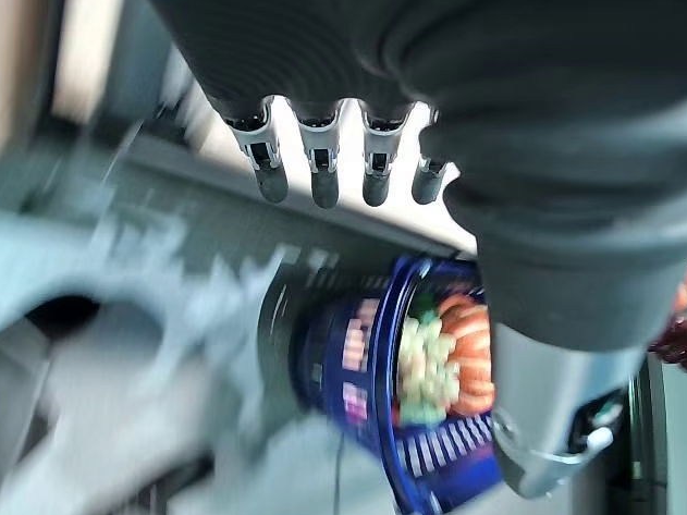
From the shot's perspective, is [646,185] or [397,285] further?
[397,285]

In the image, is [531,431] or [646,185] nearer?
[646,185]

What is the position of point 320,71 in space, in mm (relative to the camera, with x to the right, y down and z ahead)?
(-5, -40, 77)

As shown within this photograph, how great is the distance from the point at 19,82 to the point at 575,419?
22.7cm

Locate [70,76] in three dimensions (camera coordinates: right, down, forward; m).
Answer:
(-0.114, -0.075, 0.149)

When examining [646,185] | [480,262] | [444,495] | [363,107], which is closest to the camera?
[646,185]

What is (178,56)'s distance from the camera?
181mm

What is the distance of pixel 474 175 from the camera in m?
0.064

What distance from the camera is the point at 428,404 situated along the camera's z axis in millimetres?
525

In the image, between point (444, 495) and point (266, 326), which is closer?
point (444, 495)

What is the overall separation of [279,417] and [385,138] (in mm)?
667

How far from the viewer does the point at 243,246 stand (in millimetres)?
649

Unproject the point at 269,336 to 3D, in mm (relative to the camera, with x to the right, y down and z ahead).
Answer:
(-147, 159, 669)

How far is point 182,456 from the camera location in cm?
56.4

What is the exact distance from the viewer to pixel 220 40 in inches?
2.73

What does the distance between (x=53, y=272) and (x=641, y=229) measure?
62.5 centimetres

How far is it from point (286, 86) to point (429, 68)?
38 millimetres

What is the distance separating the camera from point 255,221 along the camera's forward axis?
66.7 cm

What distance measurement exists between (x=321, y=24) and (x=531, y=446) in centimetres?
10.3

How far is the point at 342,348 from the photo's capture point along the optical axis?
49.1cm

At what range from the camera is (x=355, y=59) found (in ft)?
0.237

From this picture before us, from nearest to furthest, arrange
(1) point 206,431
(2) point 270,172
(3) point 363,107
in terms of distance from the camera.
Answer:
(3) point 363,107, (2) point 270,172, (1) point 206,431

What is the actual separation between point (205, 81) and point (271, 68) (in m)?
0.019
